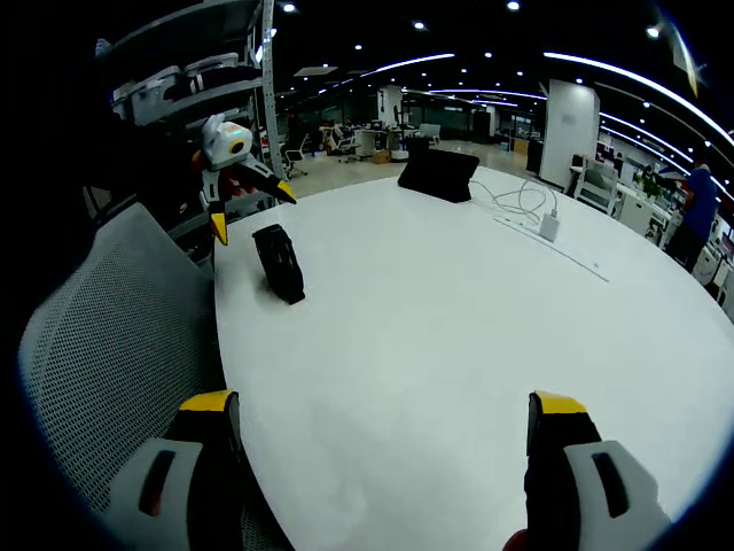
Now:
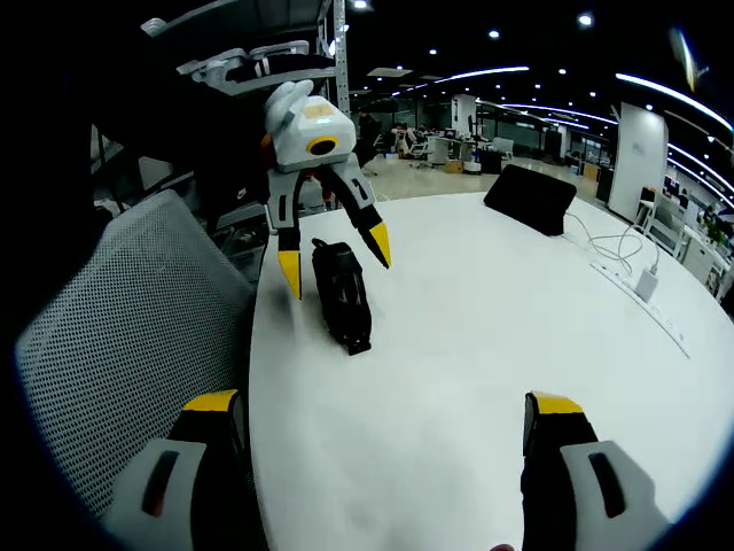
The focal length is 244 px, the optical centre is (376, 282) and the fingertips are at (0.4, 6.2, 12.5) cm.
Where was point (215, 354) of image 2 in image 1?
[190, 352]
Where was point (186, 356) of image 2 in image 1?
[166, 356]
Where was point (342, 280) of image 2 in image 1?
[276, 245]
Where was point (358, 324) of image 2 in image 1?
[293, 283]
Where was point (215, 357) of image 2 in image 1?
[190, 355]
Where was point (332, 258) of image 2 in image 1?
[267, 235]
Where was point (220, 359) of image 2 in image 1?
[194, 356]
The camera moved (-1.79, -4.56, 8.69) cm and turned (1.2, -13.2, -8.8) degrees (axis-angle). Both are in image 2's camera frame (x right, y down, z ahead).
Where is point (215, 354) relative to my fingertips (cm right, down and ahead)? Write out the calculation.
Same point in image 1: (190, 352)
Lens distortion: too large to triangulate
Estimated depth ≈ 20.8 cm
Right of the camera ≈ -16.9 cm
Down from the camera ≈ 7.6 cm
From the fingertips = (right, down, depth) - fingertips = (-16.9, 7.6, 20.8) - (0.4, 6.2, 12.5) = (-17.3, 1.4, 8.3) cm
If I closed now, would that point be between the fingertips? no
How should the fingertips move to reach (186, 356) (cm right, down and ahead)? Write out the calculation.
Same point in image 1: (166, 356)
Lens distortion: too large to triangulate
Estimated depth ≈ 16.8 cm
Right of the camera ≈ -17.6 cm
Down from the camera ≈ 6.9 cm
From the fingertips = (right, down, depth) - fingertips = (-17.6, 6.9, 16.8) - (0.4, 6.2, 12.5) = (-18.0, 0.7, 4.3) cm
If I closed now, would that point be between the fingertips? no
